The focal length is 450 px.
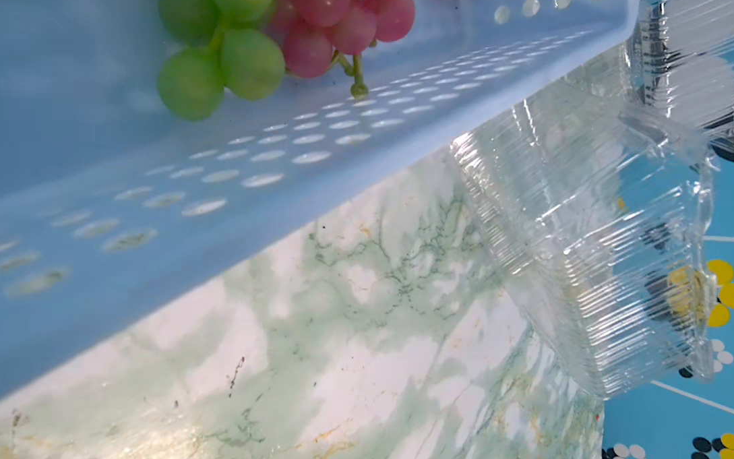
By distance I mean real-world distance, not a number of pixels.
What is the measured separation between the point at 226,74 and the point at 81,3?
0.044m

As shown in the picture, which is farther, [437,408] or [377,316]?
[437,408]

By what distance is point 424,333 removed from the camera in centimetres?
28.1

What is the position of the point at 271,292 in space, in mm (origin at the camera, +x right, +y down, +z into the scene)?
(-40, 24, 183)

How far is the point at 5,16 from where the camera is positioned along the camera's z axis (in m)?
0.104

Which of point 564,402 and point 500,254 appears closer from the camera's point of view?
point 500,254

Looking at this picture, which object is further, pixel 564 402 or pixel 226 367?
pixel 564 402

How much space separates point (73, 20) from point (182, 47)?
1.35 inches

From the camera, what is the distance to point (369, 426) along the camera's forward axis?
0.243 meters

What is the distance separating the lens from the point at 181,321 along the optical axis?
0.151 meters

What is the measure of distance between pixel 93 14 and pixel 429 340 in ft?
0.774

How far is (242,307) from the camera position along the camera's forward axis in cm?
17.2

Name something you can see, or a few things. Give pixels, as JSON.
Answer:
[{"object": "clear box", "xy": [586, 252]}]

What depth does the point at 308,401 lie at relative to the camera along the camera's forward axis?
0.673 ft

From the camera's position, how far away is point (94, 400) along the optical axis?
5.05 inches

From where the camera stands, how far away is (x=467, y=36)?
0.943ft

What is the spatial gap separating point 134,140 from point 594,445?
646 mm

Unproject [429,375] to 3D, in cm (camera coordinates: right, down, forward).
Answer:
(3.6, 8.5, 29.0)
